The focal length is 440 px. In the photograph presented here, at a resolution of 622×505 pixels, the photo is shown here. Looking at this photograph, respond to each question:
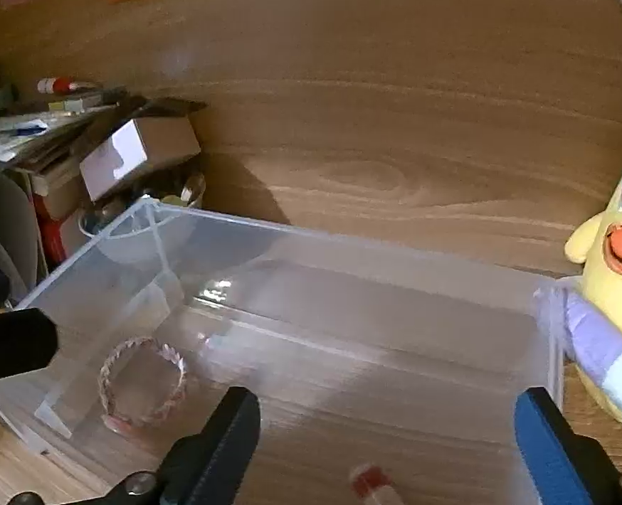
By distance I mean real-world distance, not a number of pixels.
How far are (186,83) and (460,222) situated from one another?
24.3 centimetres

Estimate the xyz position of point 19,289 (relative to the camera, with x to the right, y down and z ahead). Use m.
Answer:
(-0.251, 0.026, 0.315)

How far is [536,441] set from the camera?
0.289ft

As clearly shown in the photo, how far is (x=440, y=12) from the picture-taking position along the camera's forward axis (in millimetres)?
238

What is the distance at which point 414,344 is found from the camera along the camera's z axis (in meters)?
0.246

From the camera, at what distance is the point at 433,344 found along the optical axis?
241 millimetres

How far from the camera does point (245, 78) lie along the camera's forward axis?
0.313m

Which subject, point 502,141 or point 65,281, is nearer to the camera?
point 65,281

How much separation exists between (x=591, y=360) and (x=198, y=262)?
0.779 feet

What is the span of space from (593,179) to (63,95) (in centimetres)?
45.1

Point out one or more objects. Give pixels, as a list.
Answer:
- clear plastic bin [279, 247]

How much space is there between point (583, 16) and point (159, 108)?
29.6 cm

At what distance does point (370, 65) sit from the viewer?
27.5 cm

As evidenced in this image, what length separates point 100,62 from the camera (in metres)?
0.347

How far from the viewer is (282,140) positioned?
331mm

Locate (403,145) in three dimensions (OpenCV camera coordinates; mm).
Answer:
(63, -76, 298)

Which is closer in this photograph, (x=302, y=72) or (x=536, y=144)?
(x=536, y=144)

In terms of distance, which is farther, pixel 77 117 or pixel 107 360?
pixel 77 117
